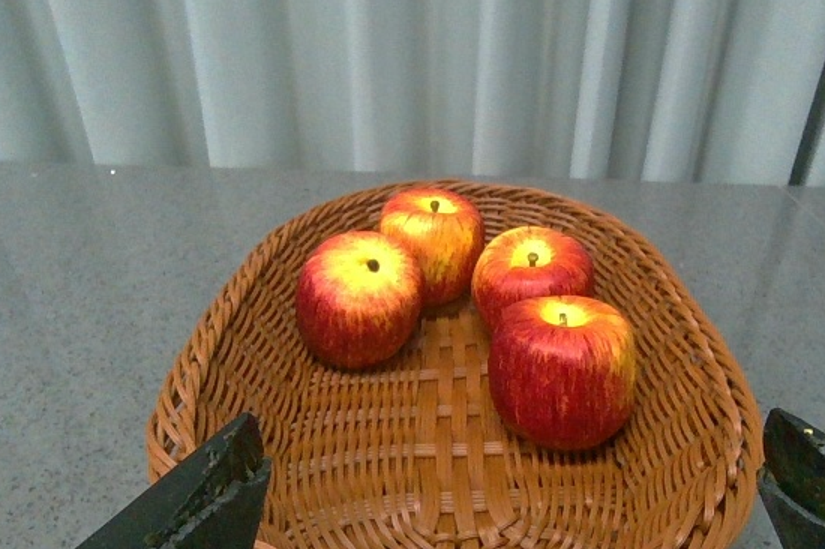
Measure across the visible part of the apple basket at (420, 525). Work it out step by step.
True span ≈ 23.1 cm
Edges: (153, 411), (758, 411)
Span in the image = 758 - 153 = 605 px
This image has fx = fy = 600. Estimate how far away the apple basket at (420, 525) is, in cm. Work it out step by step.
Distance = focal length × true span / span in the image = 600 × 23.1 / 605 = 22.9 cm
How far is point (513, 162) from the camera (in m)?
0.680
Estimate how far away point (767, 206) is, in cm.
59.4
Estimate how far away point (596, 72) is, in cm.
60.6
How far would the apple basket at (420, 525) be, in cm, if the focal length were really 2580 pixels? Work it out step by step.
Distance = focal length × true span / span in the image = 2580 × 23.1 / 605 = 98.5 cm
